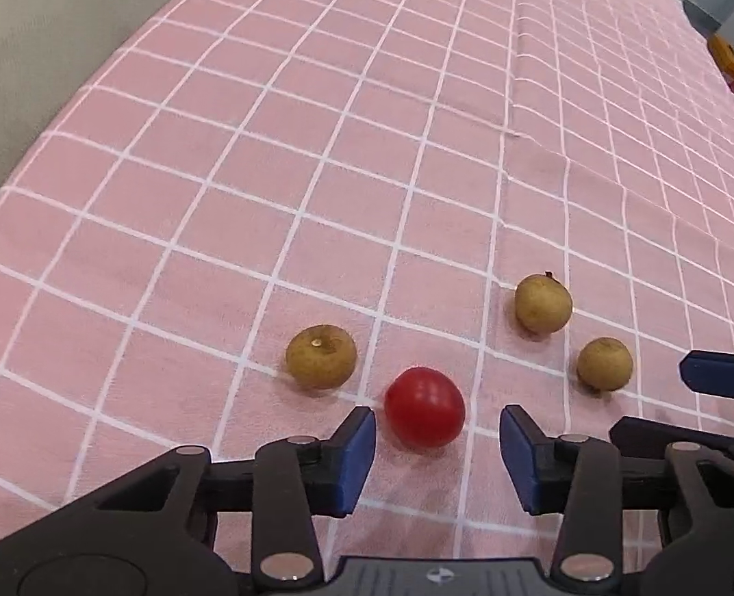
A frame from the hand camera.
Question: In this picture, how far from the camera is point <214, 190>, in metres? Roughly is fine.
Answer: 0.23 m

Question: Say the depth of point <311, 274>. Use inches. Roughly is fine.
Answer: 9 in

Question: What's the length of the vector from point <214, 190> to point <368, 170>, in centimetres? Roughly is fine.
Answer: 8 cm

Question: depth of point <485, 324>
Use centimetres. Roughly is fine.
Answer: 23 cm

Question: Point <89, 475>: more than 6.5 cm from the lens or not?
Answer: yes

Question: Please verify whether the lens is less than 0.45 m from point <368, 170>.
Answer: yes

